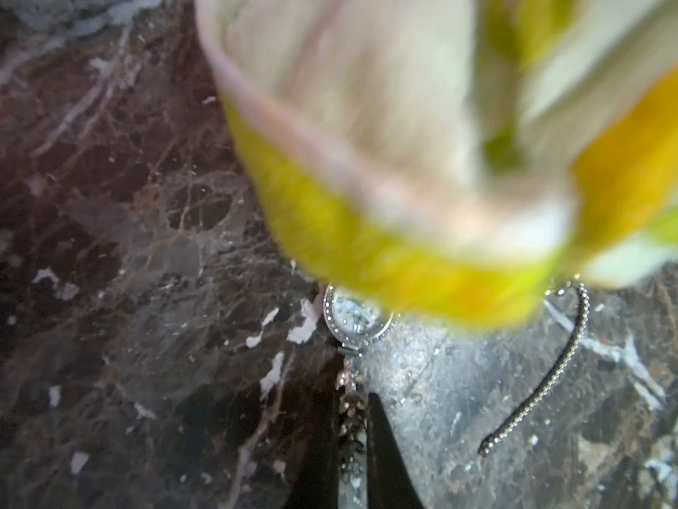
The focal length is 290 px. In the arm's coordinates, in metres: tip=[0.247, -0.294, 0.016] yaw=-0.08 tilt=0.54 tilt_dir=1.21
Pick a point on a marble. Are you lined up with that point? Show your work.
Marble: at (143, 366)
Where the gripper would land: (351, 401)
Offset right in the picture: about -0.066 m
Offset up in the picture: about 0.015 m
Picture right, in the arm's axes = (cos(yaw), sin(yaw)) = (cos(-0.08), sin(-0.08)) = (0.997, -0.080)
Picture up, in the arm's axes = (-sin(yaw), cos(yaw)) = (0.080, 0.997)
Move = offset right * picture right + offset up * picture up = -0.066 * (0.997, -0.080) + 0.015 * (0.080, 0.997) = (-0.065, 0.020) m
New position = tip + move = (0.247, -0.294) + (-0.065, 0.020) = (0.182, -0.274) m
Distance to move = sqrt((-0.065)^2 + 0.020^2) = 0.068 m
Lined up (within 0.02 m)? 0.068 >= 0.02, so no
